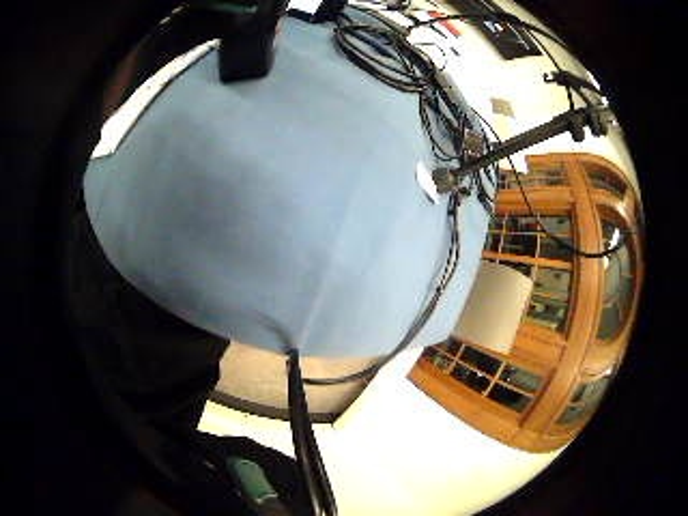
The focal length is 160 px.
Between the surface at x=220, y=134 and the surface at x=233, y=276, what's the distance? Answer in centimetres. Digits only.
10.2

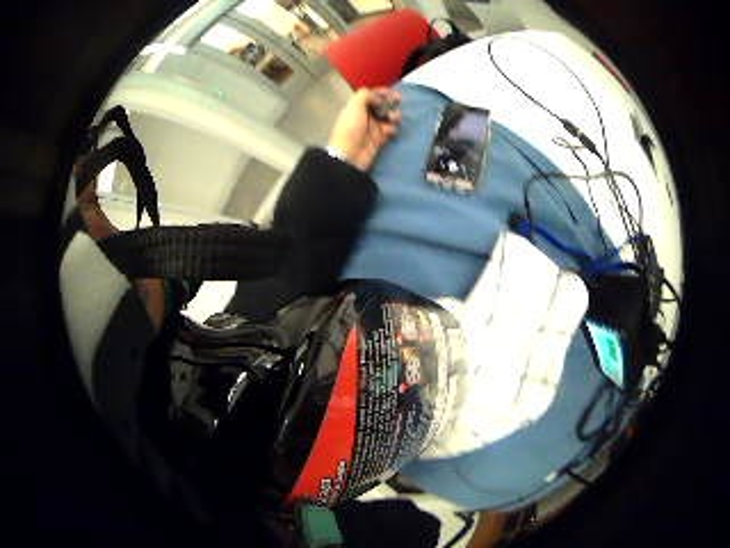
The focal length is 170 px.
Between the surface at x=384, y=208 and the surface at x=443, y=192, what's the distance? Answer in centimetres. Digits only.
8.1

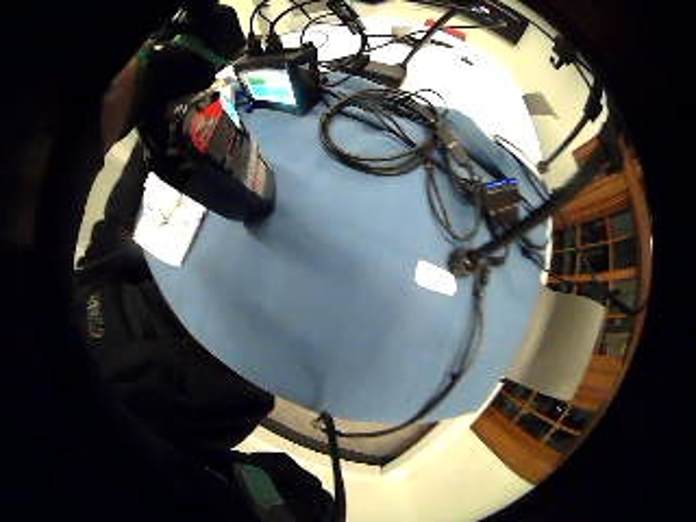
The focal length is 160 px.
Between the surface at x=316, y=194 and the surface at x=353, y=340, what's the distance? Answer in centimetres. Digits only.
16.0

